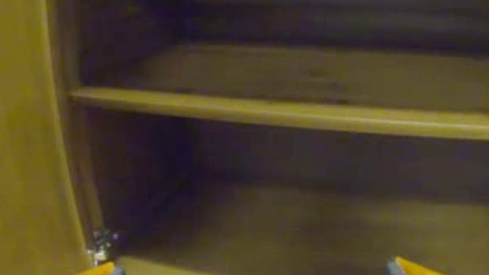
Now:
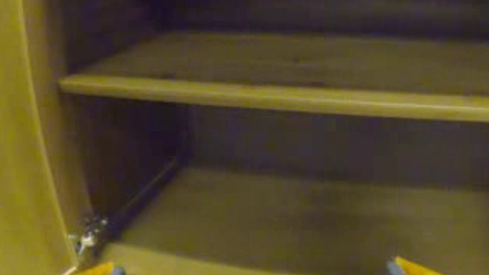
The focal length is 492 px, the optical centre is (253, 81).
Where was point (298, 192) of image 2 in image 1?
[311, 205]
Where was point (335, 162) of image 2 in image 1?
[348, 176]
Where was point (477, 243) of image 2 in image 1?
out of view
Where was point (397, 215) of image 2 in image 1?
[413, 232]
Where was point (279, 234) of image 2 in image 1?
[293, 248]
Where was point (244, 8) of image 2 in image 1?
[260, 19]
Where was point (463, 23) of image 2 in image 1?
[480, 38]
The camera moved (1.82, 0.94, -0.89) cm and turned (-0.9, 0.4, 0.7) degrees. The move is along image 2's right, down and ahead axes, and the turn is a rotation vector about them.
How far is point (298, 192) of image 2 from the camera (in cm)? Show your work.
Same point in image 1: (311, 205)
Lens distortion: too large to triangulate
Depth by eye ≈ 82.4 cm
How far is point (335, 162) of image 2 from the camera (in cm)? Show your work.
Same point in image 1: (348, 176)
Lens distortion: too large to triangulate
Depth by eye ≈ 86.3 cm
